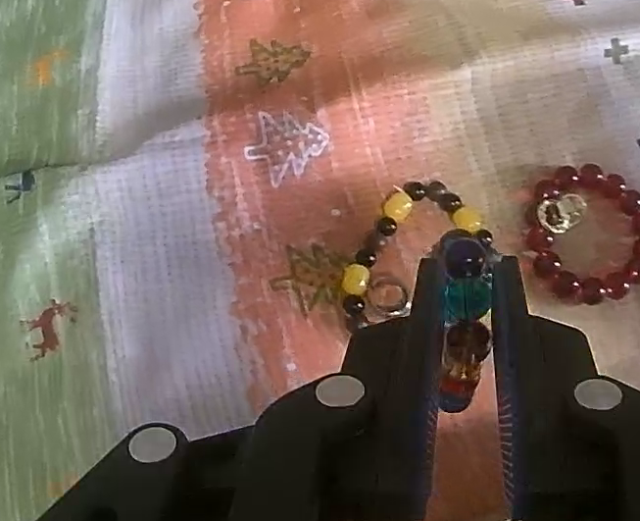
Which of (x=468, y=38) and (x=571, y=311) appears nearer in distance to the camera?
(x=571, y=311)

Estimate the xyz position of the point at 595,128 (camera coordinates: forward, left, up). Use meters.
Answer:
(0.293, -0.147, 0.069)

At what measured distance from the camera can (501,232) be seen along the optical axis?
0.283m

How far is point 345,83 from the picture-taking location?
1.012 feet

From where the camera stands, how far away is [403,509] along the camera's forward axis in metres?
0.071

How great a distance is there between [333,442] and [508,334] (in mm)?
35

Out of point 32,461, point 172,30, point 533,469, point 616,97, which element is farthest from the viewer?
point 172,30

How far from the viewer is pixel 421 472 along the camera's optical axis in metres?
0.073

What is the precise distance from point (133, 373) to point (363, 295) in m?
0.115

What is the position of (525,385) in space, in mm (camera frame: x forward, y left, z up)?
(82, -29, -19)

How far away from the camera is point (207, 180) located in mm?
298

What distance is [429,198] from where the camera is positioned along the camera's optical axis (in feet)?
0.958

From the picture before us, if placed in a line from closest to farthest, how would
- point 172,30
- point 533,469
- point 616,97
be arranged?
point 533,469 < point 616,97 < point 172,30

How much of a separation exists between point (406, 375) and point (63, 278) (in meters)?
0.247

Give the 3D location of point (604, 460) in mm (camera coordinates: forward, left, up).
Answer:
(69, -34, -27)

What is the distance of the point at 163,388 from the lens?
267mm

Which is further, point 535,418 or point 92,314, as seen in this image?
point 92,314

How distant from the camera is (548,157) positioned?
29.3 cm

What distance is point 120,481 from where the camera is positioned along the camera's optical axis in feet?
0.228

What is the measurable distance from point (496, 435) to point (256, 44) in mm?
243

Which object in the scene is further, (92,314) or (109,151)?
(109,151)

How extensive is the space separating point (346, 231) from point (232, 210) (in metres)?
0.057

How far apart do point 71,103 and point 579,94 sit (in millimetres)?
290
